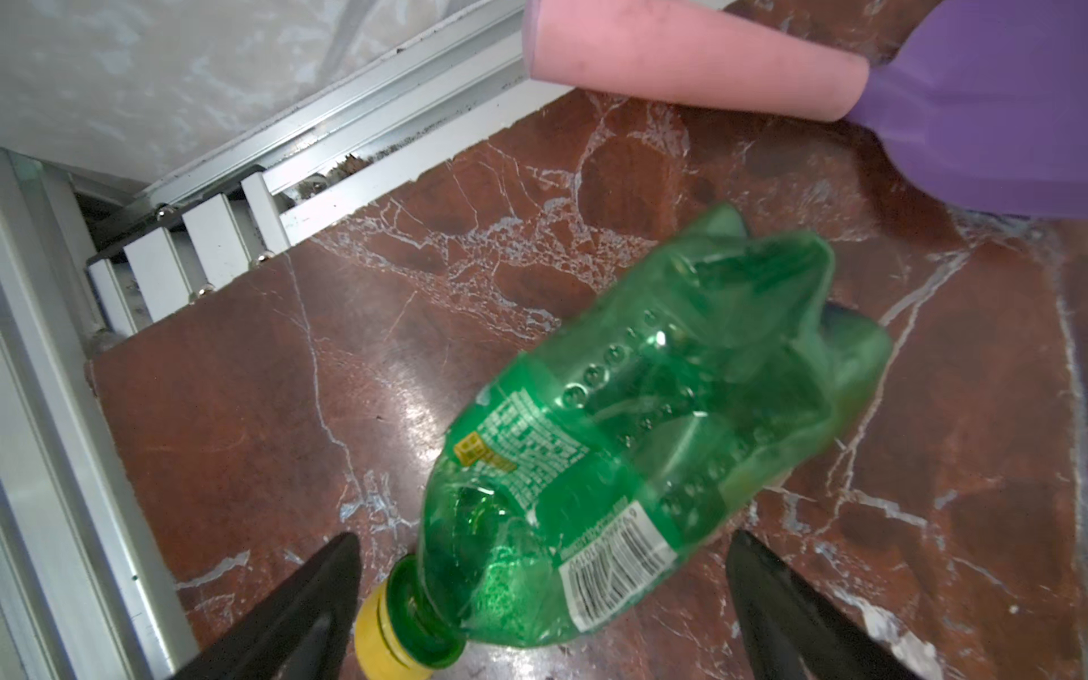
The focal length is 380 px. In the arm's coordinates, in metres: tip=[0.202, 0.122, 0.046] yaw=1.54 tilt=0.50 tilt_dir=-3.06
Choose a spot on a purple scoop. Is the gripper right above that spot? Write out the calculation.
Purple scoop: pixel (976, 105)
Spot straight below the gripper: (545, 495)
Gap right in the picture ≈ 0.131 m
Gap up in the picture ≈ 0.117 m
Picture right, in the arm's axes = (cos(yaw), sin(yaw)) = (cos(1.54), sin(1.54)) = (0.031, 1.000)
Picture up, in the arm's axes = (-sin(yaw), cos(yaw)) = (-1.000, 0.031)
Move = gap right × picture right + gap up × picture up = 0.131 × (0.031, 1.000) + 0.117 × (-1.000, 0.031) = (-0.113, 0.135) m
Target = tip + move = (0.202, 0.122) + (-0.113, 0.135) = (0.089, 0.257) m
Distance to move = √((-0.113)² + 0.135²) = 0.176 m
Lined up (within 0.02 m)? 0.176 ≥ 0.02, so no
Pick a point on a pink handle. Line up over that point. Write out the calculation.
Pink handle: pixel (670, 50)
Spot straight below the gripper: (545, 495)
Gap right in the picture ≈ 0.037 m
Gap up in the picture ≈ 0.128 m
Picture right, in the arm's axes = (cos(yaw), sin(yaw)) = (cos(1.54), sin(1.54)) = (0.031, 1.000)
Picture up, in the arm's axes = (-sin(yaw), cos(yaw)) = (-1.000, 0.031)
Move = gap right × picture right + gap up × picture up = 0.037 × (0.031, 1.000) + 0.128 × (-1.000, 0.031) = (-0.127, 0.041) m
Target = tip + move = (0.202, 0.122) + (-0.127, 0.041) = (0.075, 0.163) m
Distance to move = √((-0.127)² + 0.041²) = 0.133 m
Lined up before the move (within 0.02 m)? 0.133 ≥ 0.02, so no
